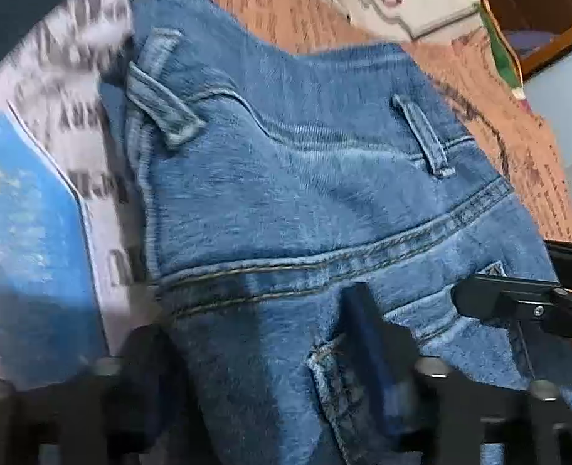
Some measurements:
### Report the depth value at the printed bedspread at (313, 0). Report lengths in millimetres. It may not be in the frame, in which case answer 'N/A'.
265 millimetres

